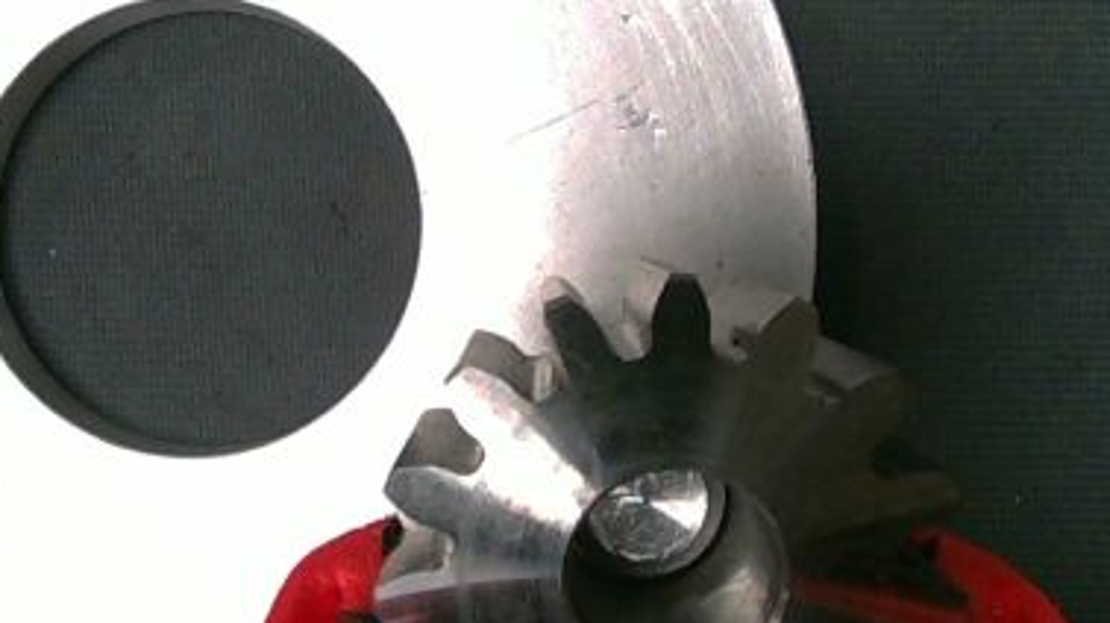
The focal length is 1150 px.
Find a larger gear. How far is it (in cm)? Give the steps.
Location: (656, 565)
Opposite edges: (389, 568), (929, 568)
Size in the image = 929 - 389 = 540 px
Physical size ~ 3.8 cm
Distance from the camera = focal length * physical size / size in the image = 1150 * 3.8 / 540 = 8.1 cm
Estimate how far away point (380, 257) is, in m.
0.132
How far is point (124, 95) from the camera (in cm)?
13.3
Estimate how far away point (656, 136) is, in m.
0.127
